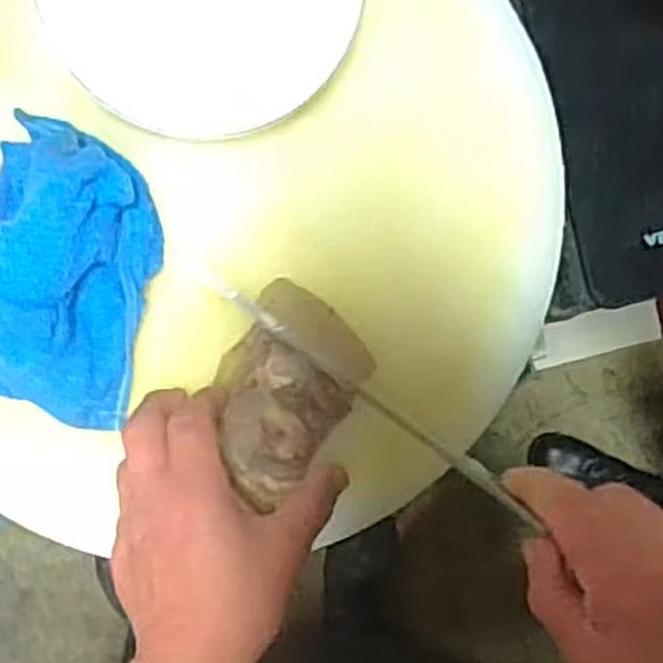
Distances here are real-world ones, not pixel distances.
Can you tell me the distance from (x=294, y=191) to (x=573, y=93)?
0.717 ft

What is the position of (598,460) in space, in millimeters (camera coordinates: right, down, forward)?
(386, 187, 1314)

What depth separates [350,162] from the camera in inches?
21.09

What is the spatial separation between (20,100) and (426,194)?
0.237m

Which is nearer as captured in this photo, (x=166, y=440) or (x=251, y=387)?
(x=166, y=440)

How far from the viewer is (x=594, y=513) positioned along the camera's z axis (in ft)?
1.200

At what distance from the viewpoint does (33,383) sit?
477 mm

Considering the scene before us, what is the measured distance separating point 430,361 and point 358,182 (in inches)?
4.35

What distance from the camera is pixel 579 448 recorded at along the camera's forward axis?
1.331 meters

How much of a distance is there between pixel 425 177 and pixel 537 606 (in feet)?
0.839

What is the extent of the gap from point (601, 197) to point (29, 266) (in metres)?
0.377

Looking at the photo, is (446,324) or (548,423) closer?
(446,324)

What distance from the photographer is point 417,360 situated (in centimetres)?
52.8

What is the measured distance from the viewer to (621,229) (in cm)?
63.2

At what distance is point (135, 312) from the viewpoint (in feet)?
1.671

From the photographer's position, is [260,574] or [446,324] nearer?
[260,574]

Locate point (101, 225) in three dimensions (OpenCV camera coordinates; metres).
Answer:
(-0.123, -0.056, 0.488)

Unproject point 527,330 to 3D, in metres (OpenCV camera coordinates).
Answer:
(0.115, 0.000, 0.541)

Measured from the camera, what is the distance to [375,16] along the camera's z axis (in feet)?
1.757

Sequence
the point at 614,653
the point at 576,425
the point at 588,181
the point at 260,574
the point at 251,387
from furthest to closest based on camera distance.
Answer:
the point at 576,425 > the point at 588,181 > the point at 251,387 > the point at 260,574 > the point at 614,653

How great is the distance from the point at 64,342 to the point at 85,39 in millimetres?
167

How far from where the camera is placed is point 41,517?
1.778ft

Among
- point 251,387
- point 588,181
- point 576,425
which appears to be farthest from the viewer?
point 576,425
